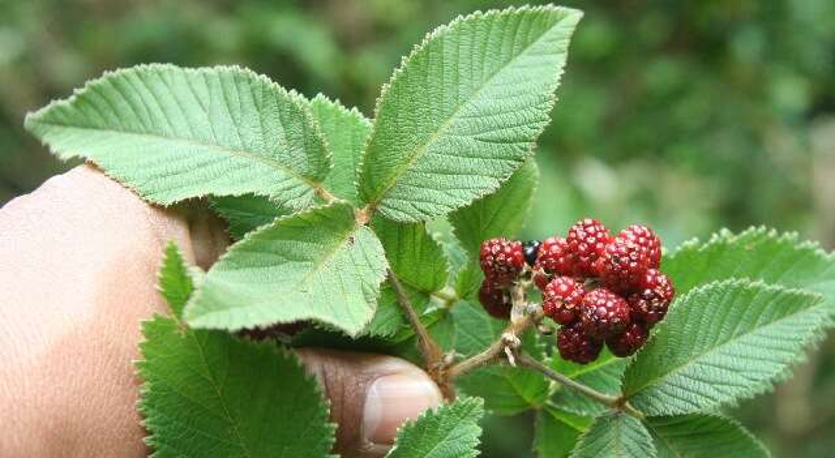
(1) Does the berry cluster at (586, 285) have a width larger than 0.79 inches?
1. Yes
2. No
Solution: 1. Yes
(2) Checking: how far is the berry cluster at (586, 285) from my camera right now?
1. 3.0 inches
2. 10.5 inches
3. 19.6 inches
4. 5.7 inches
Solution: 2. 10.5 inches
(3) Is the green serrated leaf at (191, 135) bigger than the plant stem at (577, 385), or the other way around?
1. the plant stem
2. the green serrated leaf
Solution: 2. the green serrated leaf
(4) What's the straight distance from the berry cluster at (586, 285) over to the plant stem at (577, 385)?
Solution: 0.8 inches
(5) Looking at the picture, what's the actual width of the green serrated leaf at (191, 135)?
Solution: 1.0 inches
